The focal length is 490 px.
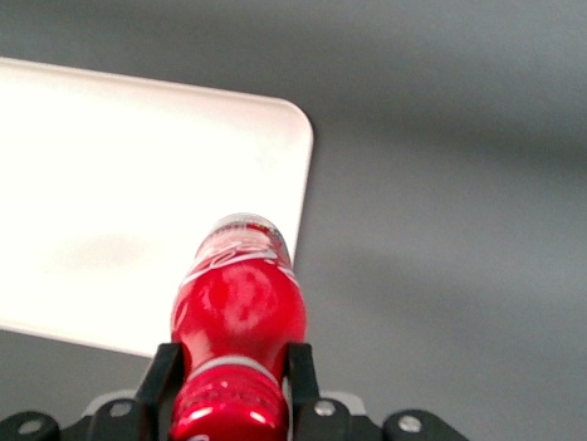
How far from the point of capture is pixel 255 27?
1.450 ft

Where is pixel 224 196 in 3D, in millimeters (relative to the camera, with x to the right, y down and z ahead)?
(-66, -23, 459)

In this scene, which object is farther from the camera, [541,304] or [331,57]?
[541,304]

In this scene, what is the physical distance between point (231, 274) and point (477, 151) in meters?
0.369

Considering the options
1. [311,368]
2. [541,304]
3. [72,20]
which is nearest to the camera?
[311,368]

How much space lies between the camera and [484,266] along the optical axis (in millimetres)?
475

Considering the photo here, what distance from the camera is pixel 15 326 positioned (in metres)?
0.467

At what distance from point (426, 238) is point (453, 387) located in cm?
15.1

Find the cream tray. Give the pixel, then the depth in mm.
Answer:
(64,204), 454 mm

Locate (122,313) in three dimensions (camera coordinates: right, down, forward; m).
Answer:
(-0.168, 0.092, 0.469)

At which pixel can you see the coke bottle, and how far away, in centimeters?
[234,315], 14.2 centimeters

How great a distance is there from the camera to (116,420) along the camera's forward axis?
0.338 ft

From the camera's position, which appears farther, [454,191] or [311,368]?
[454,191]

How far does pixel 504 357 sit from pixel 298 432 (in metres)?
0.445

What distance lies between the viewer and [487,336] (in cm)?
48.4

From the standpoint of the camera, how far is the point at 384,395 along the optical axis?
48.8 cm

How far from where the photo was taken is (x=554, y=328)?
484 mm

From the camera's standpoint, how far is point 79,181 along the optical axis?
1.483 ft

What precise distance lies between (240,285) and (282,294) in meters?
0.014
